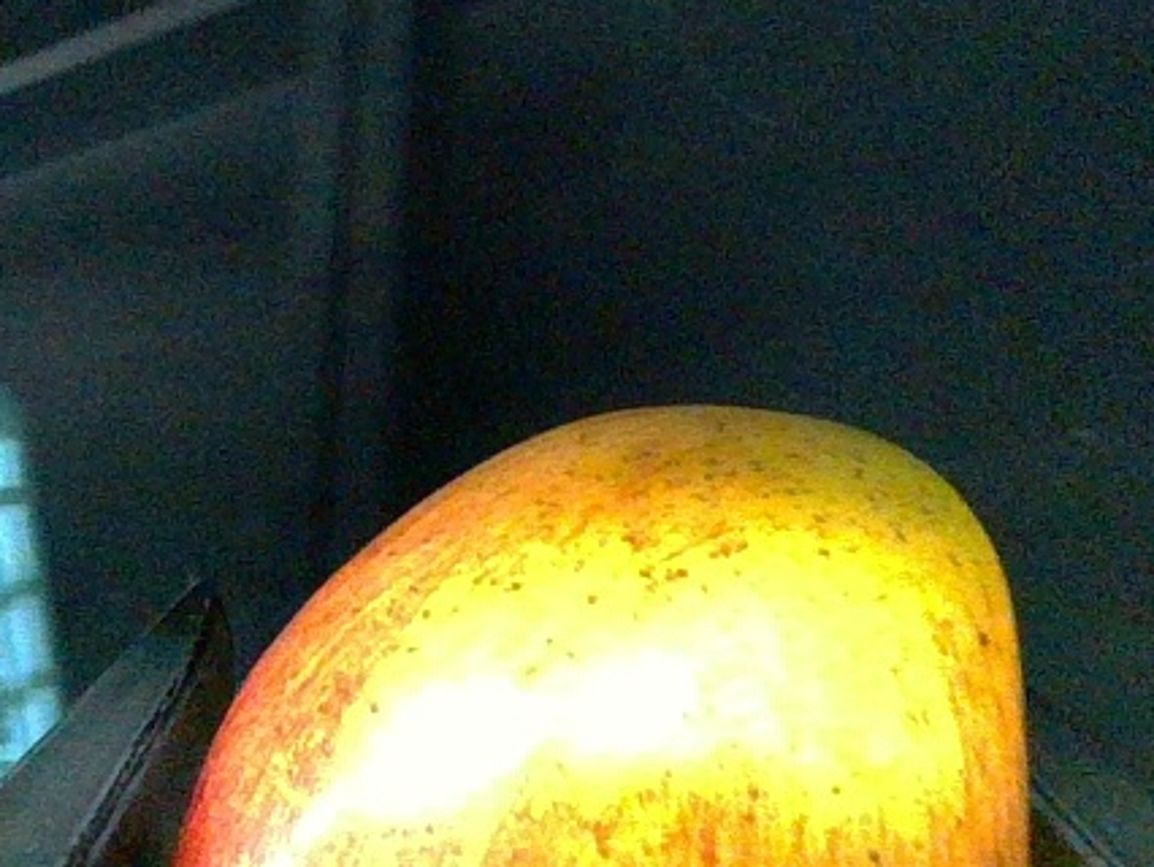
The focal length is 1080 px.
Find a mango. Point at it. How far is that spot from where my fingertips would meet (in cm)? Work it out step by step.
Where the fingertips would meet: pixel (508, 607), depth: about 10.0 cm
Mango: pixel (640, 708), depth: about 6.0 cm
Ahead = object depth - fingertip depth = 6.0 - 10.0 = -4.0 cm
Right of the fingertips: about 0.4 cm
Down from the fingertips: about -0.3 cm
Straight-line distance = sqrt(ahead^2 + right^2 + down^2) = sqrt((-4.0)^2 + 0.4^2 + (-0.3)^2) = 4.0 cm
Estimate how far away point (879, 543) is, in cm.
6.7
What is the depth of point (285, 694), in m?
0.071
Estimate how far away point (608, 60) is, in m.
0.553
